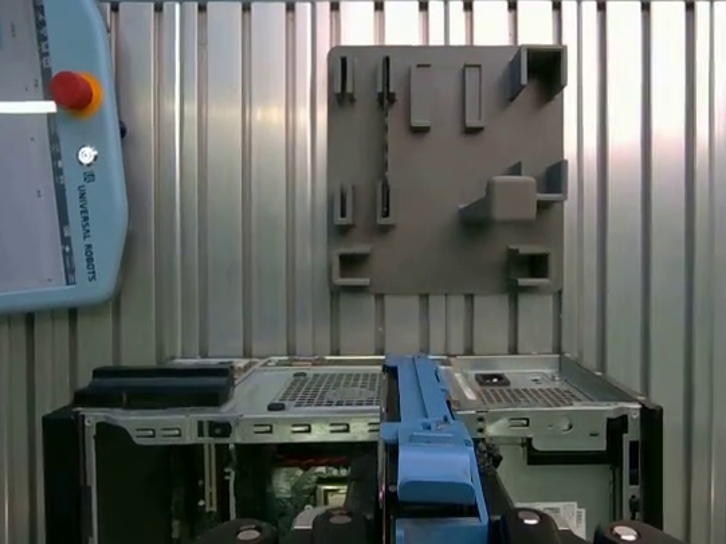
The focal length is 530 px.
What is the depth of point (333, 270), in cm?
43.0
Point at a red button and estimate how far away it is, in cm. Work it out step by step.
Location: (73, 93)
Endpoints: (71, 71), (71, 109)
Size in pixels = 109 − 71 = 38 px
True size ≈ 2.9 cm
Depth = focal length × true size / size in pixels = 530 × 2.9 / 38 = 40.4 cm
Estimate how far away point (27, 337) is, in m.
0.476
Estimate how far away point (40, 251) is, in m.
0.441
